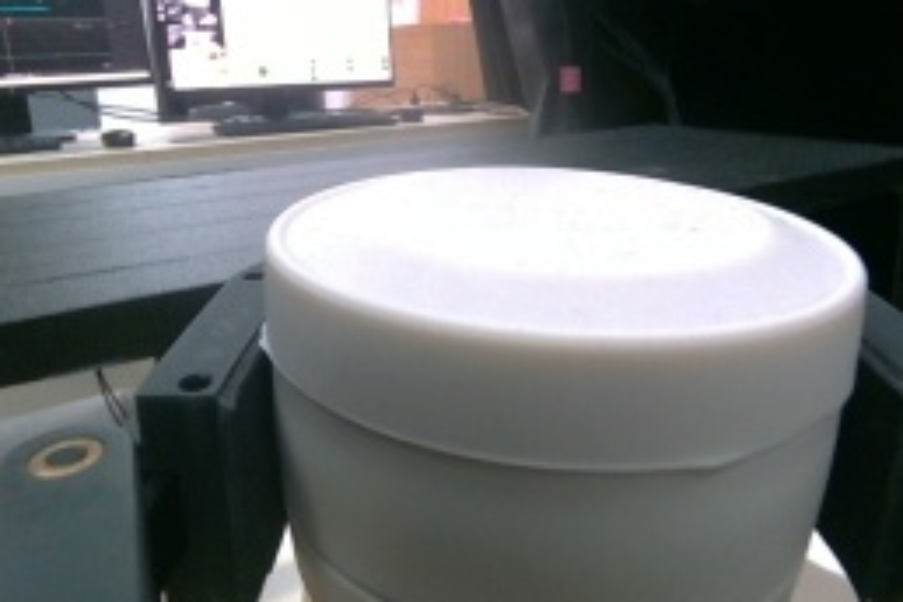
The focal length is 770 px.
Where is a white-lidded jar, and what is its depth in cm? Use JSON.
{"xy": [565, 337], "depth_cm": 5.7}
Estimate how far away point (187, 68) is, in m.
1.806
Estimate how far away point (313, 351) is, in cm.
6.6
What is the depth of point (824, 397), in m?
0.065
